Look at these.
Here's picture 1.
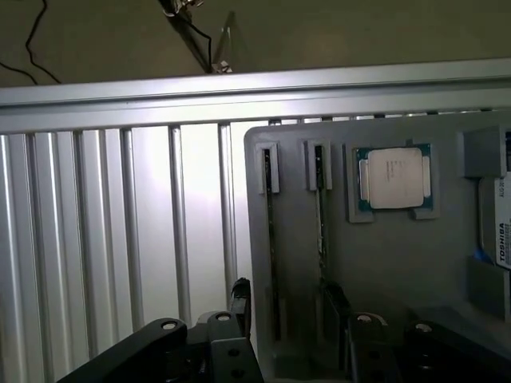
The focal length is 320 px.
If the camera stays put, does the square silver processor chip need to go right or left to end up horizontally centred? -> left
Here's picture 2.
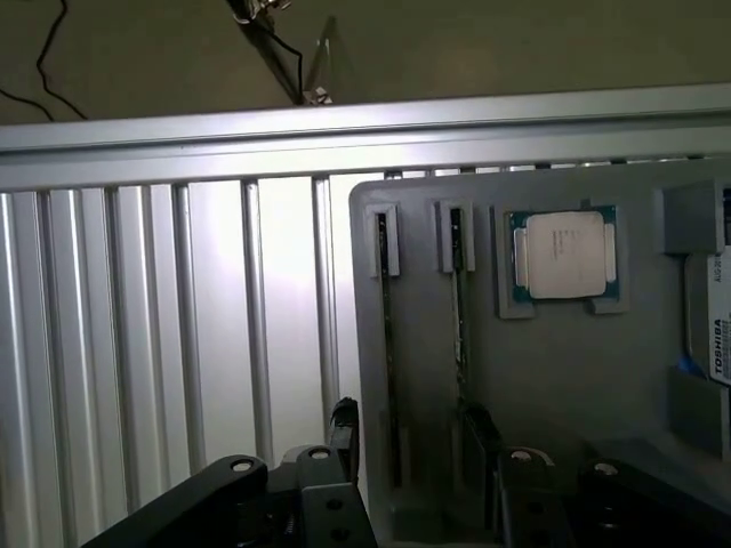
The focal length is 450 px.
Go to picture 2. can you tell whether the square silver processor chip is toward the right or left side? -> right
